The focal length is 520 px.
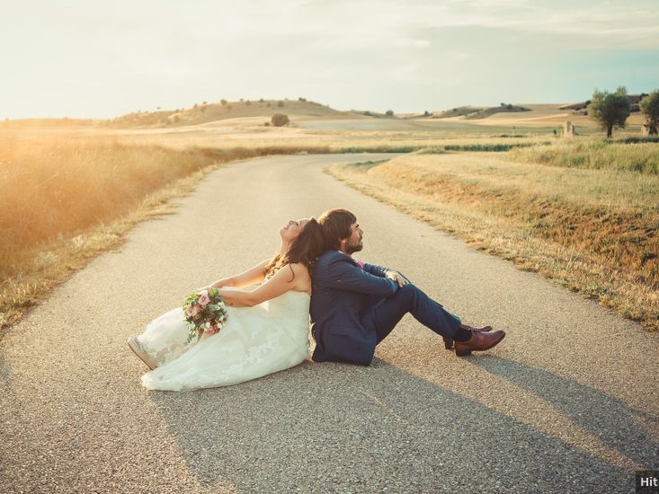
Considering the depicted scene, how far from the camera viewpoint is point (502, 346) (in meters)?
5.11

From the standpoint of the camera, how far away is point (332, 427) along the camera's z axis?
3639 millimetres

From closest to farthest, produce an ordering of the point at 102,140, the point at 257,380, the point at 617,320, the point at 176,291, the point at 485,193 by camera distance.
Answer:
1. the point at 257,380
2. the point at 617,320
3. the point at 176,291
4. the point at 485,193
5. the point at 102,140

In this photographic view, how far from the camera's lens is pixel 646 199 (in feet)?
35.3

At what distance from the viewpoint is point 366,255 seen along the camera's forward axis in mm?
8938

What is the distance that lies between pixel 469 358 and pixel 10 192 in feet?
31.6

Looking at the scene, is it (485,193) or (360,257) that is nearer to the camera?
(360,257)

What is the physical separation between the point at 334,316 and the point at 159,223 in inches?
330

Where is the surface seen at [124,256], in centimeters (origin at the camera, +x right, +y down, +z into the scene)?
(-348, 16, 883)

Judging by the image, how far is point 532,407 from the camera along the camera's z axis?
388cm

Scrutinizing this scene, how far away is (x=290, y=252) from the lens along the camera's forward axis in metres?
4.65

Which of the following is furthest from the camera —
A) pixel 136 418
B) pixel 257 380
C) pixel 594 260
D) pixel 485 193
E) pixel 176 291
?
pixel 485 193

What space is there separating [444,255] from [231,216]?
6082 millimetres

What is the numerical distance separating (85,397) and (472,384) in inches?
121

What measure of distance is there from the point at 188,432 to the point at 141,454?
35 centimetres

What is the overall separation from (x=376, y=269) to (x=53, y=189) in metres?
10.0

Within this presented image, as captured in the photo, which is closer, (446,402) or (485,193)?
(446,402)

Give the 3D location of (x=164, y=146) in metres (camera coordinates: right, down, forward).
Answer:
(-9.18, -5.57, 28.88)

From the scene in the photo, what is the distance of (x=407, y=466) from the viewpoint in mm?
3186

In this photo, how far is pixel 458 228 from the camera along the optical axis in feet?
36.3

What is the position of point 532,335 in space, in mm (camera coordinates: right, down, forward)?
(2091, 911, 5357)

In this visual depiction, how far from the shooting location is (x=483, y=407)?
3.91 metres
